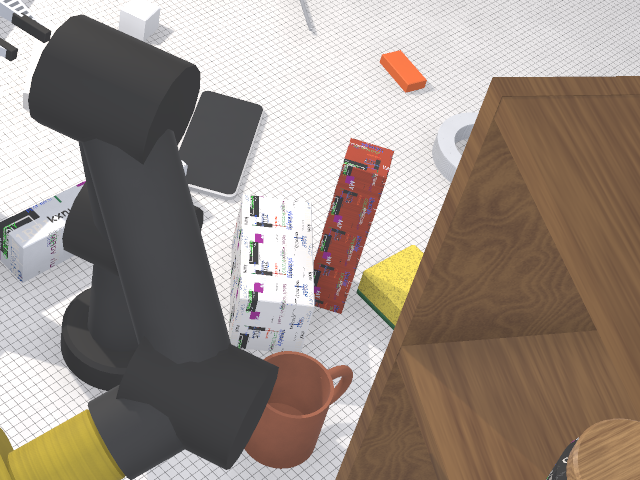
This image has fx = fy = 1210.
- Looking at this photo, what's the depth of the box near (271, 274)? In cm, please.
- Looks like 112 cm.
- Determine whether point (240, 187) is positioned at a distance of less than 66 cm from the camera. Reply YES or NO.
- NO.
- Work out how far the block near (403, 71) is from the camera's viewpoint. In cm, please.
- Close to 146 cm.
